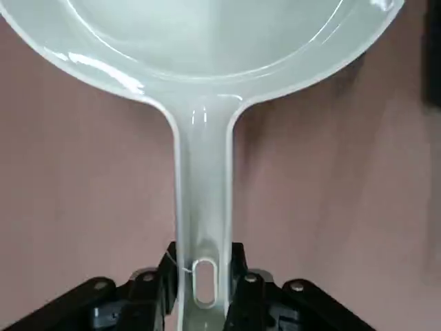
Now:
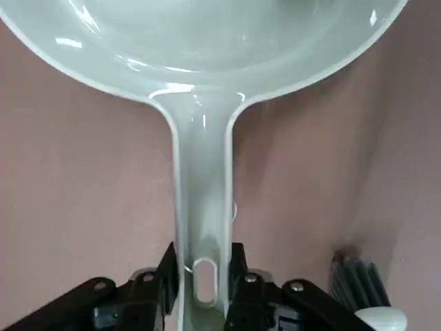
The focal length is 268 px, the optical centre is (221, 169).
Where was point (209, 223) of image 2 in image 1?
moved
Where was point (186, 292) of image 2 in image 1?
moved
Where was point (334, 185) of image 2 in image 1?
out of view
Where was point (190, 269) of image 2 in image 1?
moved
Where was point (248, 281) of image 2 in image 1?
on the gripper
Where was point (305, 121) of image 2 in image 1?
out of view
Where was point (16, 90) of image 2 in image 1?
out of view
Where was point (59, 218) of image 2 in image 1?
out of view
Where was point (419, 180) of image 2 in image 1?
out of view
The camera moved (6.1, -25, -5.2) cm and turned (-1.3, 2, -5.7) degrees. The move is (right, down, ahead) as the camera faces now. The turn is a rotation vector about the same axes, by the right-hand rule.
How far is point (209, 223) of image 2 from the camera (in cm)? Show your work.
In image 1: it moved, so can't triangulate
Estimated depth ≈ 14.6 cm
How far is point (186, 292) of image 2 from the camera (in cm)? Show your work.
In image 1: it moved, so can't triangulate
Estimated depth ≈ 13.7 cm
